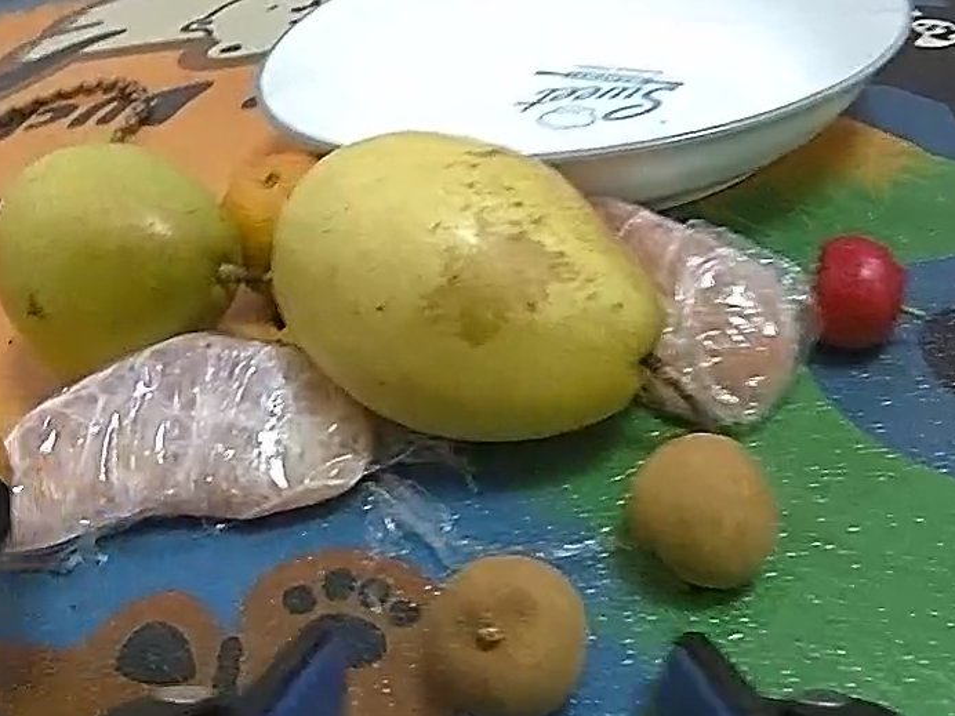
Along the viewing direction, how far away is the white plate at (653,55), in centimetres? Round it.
About 35 centimetres.
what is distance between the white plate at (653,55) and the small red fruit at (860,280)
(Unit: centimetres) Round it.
About 17 centimetres.
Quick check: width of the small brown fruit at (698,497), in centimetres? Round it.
About 3 centimetres.
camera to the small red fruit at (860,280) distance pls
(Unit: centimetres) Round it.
About 21 centimetres.
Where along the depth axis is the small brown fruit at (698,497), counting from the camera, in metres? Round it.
About 0.18 metres.
